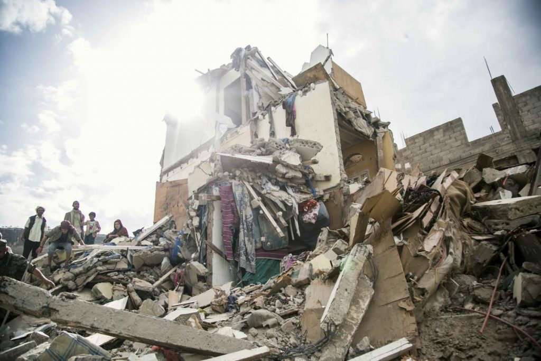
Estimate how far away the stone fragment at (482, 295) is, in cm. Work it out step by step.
Opposite edges: (472, 295), (492, 295)
Real span: about 19.7 cm
Apparent span = 492 - 472 = 20 px
Focal length: about 260 px
Depth = focal length * real span / apparent span = 260 * 19.7 / 20 = 256.1 cm
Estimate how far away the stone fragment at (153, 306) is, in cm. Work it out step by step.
Opposite edges: (140, 305), (165, 312)
Real span: about 36.3 cm
Apparent span = sqrt((165 - 140)^2 + (312 - 305)^2) = 26 px
Depth = focal length * real span / apparent span = 260 * 36.3 / 26 = 363.0 cm
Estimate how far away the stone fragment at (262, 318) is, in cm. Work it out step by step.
Opposite edges: (247, 326), (270, 311)
Real span: about 32.4 cm
Apparent span = sqrt((270 - 247)^2 + (326 - 311)^2) = 27 px
Depth = focal length * real span / apparent span = 260 * 32.4 / 27 = 312.0 cm
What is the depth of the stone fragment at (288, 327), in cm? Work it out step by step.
Opposite edges: (280, 326), (296, 326)
Real span: about 18.6 cm
Apparent span = 296 - 280 = 16 px
Depth = focal length * real span / apparent span = 260 * 18.6 / 16 = 302.2 cm
